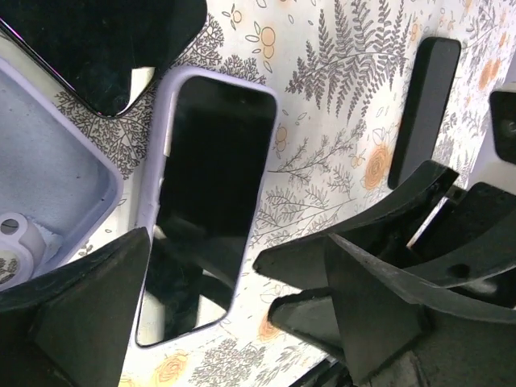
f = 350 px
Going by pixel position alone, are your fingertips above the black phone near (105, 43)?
no
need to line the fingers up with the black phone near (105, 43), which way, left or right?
left
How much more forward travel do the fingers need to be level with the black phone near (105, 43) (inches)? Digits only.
1.8
